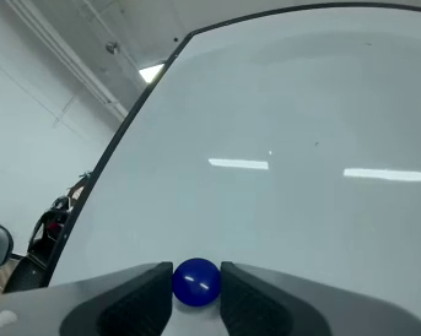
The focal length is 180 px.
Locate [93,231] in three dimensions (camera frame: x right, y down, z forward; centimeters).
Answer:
(-14.7, 8.1, 20.2)

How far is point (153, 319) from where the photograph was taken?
0.258 ft

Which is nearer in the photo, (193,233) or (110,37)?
(193,233)

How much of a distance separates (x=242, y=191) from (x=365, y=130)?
0.125 m

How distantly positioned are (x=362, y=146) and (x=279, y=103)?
0.309ft

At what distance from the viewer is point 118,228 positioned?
18.9cm

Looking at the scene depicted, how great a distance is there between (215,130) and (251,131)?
0.141 ft

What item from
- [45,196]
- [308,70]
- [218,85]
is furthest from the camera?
[45,196]

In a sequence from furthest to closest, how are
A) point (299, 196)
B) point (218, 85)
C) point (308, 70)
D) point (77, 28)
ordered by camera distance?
point (77, 28)
point (218, 85)
point (308, 70)
point (299, 196)

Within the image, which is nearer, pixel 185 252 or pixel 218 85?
pixel 185 252

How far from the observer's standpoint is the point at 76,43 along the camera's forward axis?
5.965 feet

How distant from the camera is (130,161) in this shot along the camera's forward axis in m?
0.240

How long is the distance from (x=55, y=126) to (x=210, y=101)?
9.805 ft

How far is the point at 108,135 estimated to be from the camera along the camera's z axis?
9.856ft

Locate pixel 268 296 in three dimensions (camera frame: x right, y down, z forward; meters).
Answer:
(0.023, 0.050, 0.063)

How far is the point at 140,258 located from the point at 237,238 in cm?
9.6

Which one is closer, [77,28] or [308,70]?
[308,70]

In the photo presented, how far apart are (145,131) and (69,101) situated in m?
2.977

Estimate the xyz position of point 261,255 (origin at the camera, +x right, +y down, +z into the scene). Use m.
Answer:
(0.038, 0.064, 0.126)

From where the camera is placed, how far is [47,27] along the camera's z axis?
1.340 metres

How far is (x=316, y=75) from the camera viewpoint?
0.628 feet

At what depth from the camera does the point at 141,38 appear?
2.326 m

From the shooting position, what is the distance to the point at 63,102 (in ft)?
7.114
